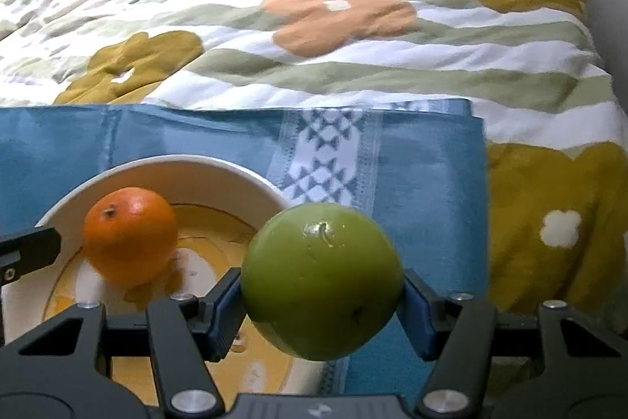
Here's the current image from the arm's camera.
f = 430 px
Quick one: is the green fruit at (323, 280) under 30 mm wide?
no
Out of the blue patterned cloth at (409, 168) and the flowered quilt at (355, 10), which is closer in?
the blue patterned cloth
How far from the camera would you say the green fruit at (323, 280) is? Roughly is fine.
approx. 110 mm
